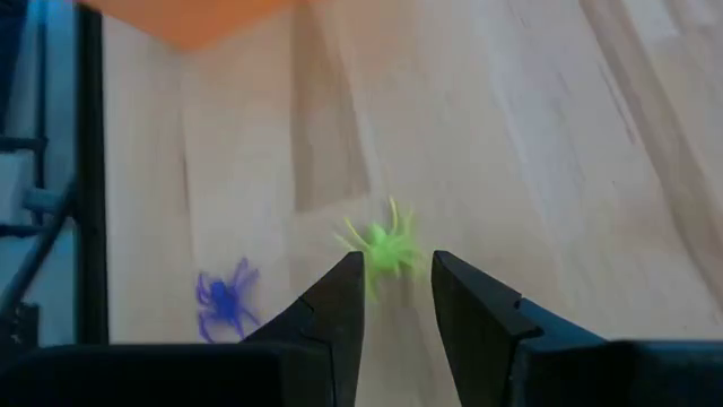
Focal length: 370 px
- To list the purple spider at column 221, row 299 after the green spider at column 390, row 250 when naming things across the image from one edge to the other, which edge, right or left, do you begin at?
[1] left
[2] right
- [2] right
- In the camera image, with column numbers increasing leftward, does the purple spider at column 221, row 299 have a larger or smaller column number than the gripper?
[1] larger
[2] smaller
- [1] larger
